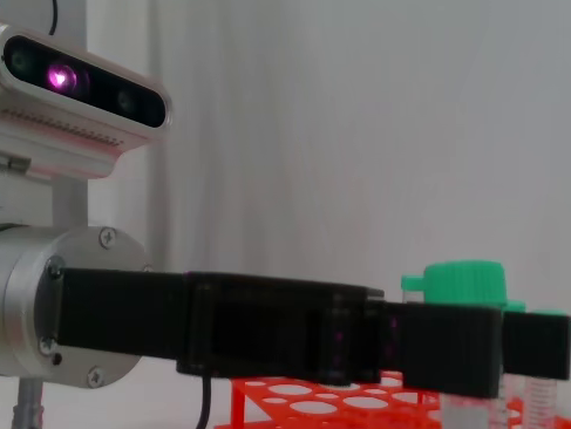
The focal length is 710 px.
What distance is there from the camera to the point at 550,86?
23.63 inches

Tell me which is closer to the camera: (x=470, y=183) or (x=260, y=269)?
(x=470, y=183)

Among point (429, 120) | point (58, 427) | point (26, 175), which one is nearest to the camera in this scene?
point (26, 175)

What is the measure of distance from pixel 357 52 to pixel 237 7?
0.25m

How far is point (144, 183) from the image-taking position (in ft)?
3.92

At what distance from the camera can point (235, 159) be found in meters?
1.00

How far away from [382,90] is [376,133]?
0.05 metres

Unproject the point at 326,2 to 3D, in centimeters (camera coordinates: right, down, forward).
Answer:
(4.9, -24.9, 84.7)

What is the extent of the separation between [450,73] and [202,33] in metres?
0.47

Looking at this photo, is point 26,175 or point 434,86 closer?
point 26,175

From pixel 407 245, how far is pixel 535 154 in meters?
0.18

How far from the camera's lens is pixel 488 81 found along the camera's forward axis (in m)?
0.66

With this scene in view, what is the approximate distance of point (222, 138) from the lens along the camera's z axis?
3.343ft

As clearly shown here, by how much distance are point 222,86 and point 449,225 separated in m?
0.45

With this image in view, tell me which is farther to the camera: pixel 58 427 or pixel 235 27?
pixel 235 27

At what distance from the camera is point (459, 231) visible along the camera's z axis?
2.261 ft

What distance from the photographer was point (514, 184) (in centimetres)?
63.0

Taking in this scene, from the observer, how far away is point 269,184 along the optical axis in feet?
3.08

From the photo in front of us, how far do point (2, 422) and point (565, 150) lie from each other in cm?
48.2

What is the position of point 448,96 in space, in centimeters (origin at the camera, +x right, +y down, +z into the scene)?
(16.0, -11.6, 70.1)

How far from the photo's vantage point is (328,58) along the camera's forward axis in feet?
2.77

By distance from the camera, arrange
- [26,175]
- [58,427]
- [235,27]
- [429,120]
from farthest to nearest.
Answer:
1. [235,27]
2. [429,120]
3. [58,427]
4. [26,175]

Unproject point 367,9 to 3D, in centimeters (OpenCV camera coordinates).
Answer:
(9.1, -22.6, 79.2)
